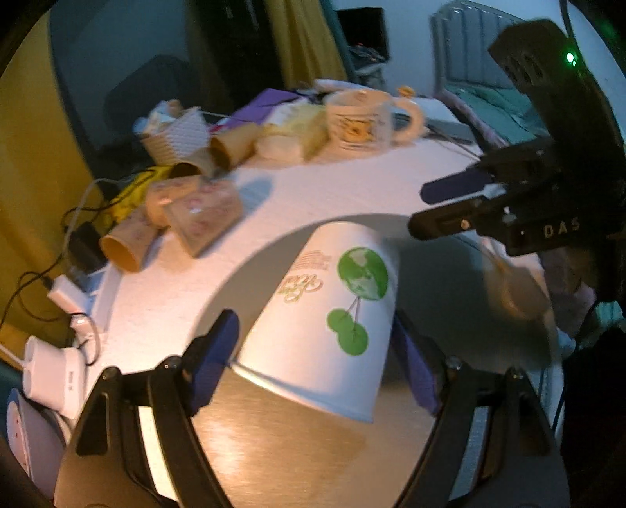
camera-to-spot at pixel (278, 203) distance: 29 centimeters.
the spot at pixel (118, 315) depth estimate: 23 centimeters.
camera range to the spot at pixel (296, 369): 7 centimeters.
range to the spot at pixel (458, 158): 28 centimeters.
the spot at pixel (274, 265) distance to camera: 23 centimeters.
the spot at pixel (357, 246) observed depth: 10 centimeters.
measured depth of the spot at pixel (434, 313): 16 centimeters.
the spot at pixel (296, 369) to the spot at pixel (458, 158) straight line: 35 centimeters.
